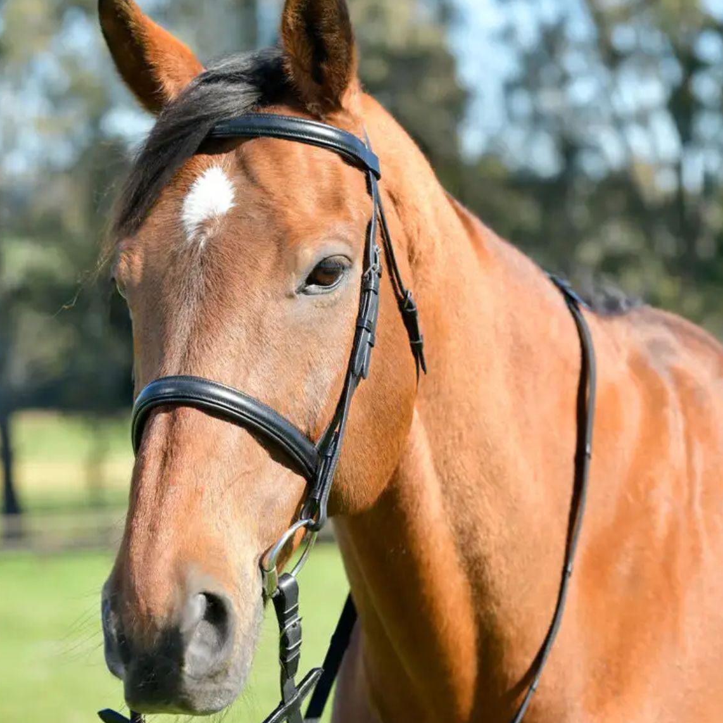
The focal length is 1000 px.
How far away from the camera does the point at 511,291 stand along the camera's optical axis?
2920 millimetres

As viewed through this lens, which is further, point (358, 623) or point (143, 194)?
point (358, 623)

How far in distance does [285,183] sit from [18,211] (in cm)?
2622

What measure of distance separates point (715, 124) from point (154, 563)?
25.7 meters

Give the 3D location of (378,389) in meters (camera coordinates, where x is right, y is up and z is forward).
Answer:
(0.04, -0.07, 2.39)

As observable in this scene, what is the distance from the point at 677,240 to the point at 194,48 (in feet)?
43.5

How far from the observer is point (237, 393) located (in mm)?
2083

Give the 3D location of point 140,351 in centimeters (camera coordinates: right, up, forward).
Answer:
(-50, 2, 224)

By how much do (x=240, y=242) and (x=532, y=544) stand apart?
3.89 feet

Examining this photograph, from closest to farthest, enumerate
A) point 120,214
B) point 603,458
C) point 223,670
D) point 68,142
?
point 223,670
point 120,214
point 603,458
point 68,142

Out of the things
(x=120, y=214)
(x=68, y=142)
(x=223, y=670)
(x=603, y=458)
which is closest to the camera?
(x=223, y=670)

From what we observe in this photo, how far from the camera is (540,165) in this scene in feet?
89.2

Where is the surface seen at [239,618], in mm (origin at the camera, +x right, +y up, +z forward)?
(-244, -514, 1998)

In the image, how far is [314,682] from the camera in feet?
7.88

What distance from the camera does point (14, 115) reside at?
26417mm

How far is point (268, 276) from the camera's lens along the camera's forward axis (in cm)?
217

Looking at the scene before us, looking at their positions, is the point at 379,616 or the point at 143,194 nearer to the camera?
the point at 143,194

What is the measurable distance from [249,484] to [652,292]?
23.7 m

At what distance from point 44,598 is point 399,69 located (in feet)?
51.7

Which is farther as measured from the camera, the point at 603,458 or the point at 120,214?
the point at 603,458

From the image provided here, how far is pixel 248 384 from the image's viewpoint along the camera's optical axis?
6.94ft

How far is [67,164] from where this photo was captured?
86.7 ft

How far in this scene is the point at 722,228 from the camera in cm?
2493
